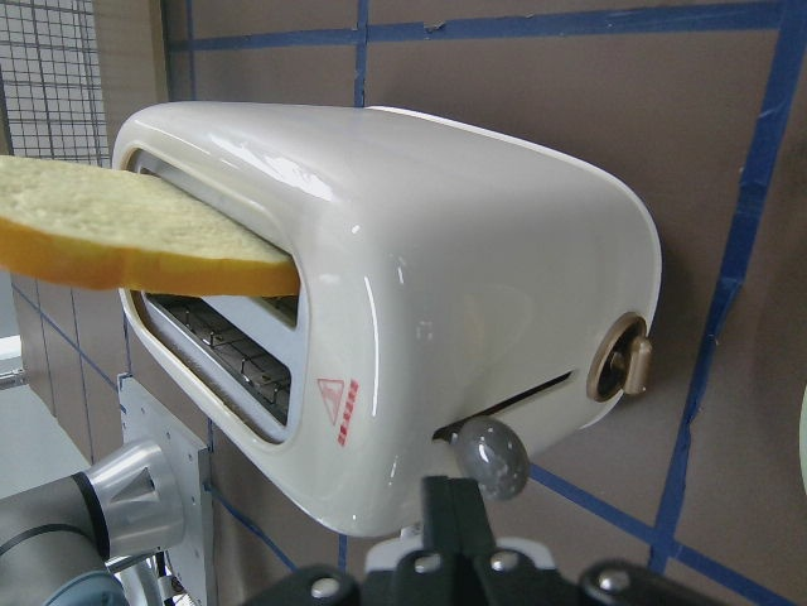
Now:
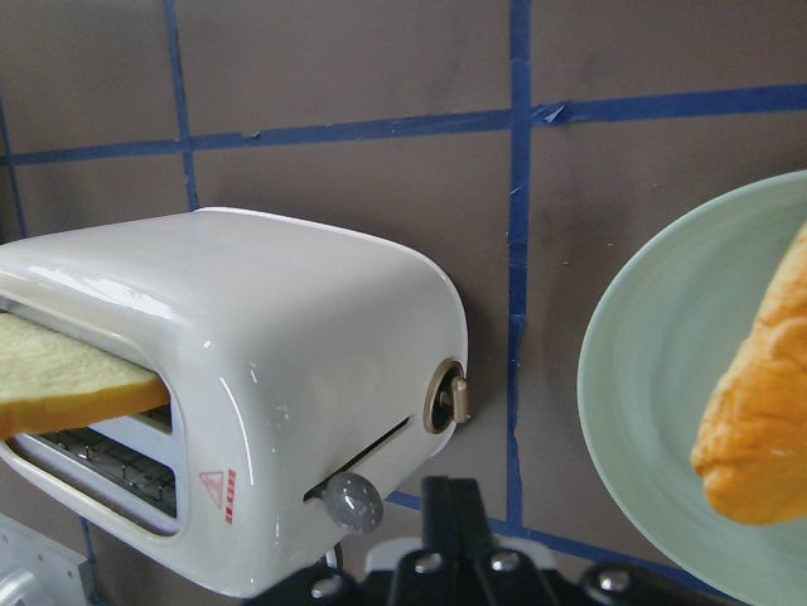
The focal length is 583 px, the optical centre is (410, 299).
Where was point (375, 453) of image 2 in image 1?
[523, 407]
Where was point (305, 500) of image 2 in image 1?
[433, 440]
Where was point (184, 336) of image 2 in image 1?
[327, 213]
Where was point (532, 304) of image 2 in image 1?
[756, 267]
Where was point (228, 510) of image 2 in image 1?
[342, 429]
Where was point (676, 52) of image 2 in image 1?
out of view
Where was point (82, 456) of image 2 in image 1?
[206, 341]
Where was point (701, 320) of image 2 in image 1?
out of view
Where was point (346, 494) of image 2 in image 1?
[483, 444]
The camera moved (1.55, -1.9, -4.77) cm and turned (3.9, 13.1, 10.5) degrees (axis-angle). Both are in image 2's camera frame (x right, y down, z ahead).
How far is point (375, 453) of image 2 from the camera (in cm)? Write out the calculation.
Same point in image 1: (523, 407)
Lens distortion: small
With the camera's turn undone = (523, 407) rotated by (-3.9, -13.1, -10.5) degrees = (411, 436)
Parallax in x = 411 - 375 = 36 px
Pixels from centre = 411 - 410 = 1 px
Depth = (focal length × move right - pixels from centre × move ahead) / parallax = (583 × 1.55 - 1 × (-4.77)) / 36 = (903.65 - (-4.77)) / 36 = 908.42 / 36 = 25.2 cm
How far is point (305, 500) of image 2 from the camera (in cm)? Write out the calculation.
Same point in image 1: (433, 440)
Lens distortion: small
With the camera's turn undone = (433, 440) rotated by (-3.9, -13.1, -10.5) degrees = (328, 490)
Parallax in x = 328 - 305 = 23 px
Pixels from centre = 328 - 410 = -82 px
Depth = (focal length × move right - pixels from centre × move ahead) / parallax = (583 × 1.55 - (-82) × (-4.77)) / 23 = (903.65 - 391.14) / 23 = 512.51 / 23 = 22.3 cm
